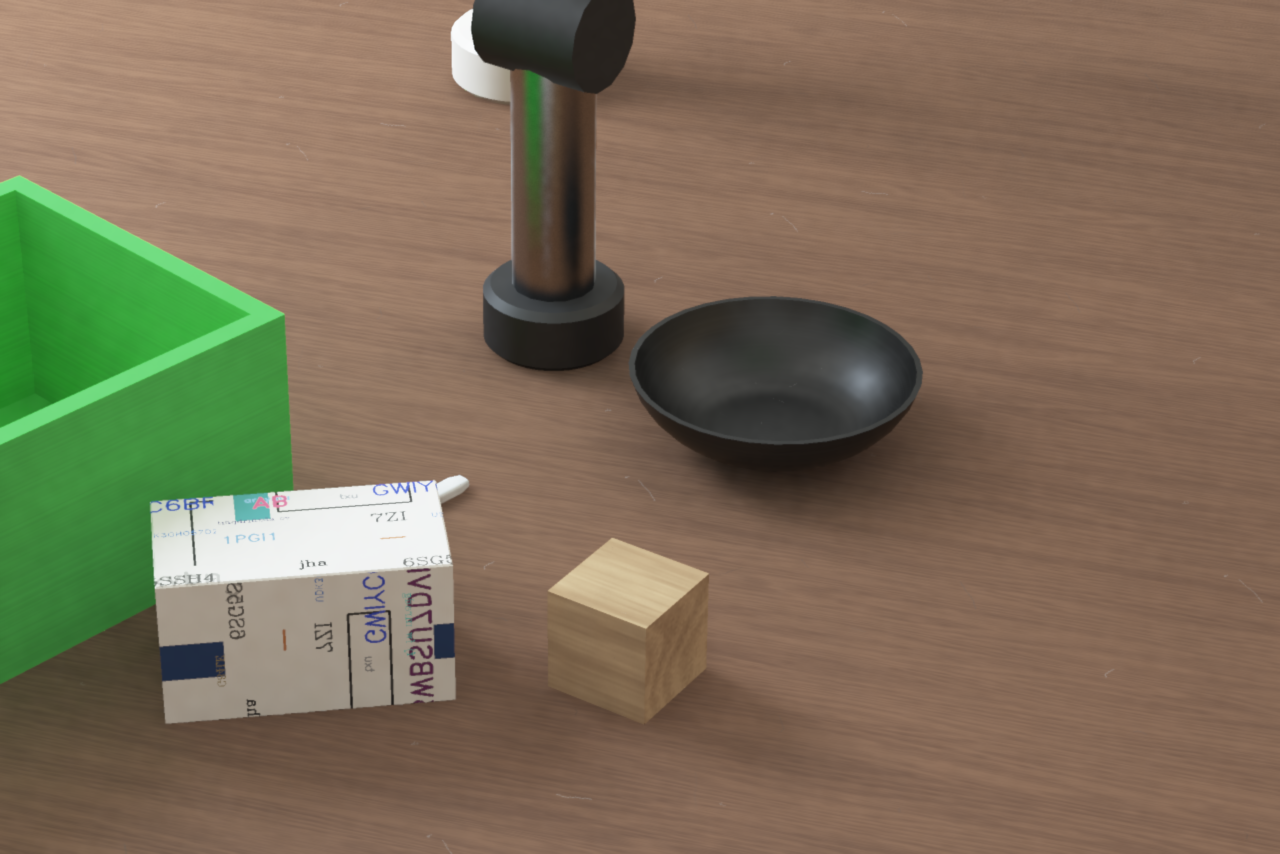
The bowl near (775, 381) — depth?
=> Its depth is about 166 cm.
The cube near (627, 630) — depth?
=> Its depth is about 139 cm.
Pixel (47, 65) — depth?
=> Its depth is about 199 cm.
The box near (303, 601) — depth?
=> Its depth is about 139 cm.
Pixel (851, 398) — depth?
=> Its depth is about 164 cm.
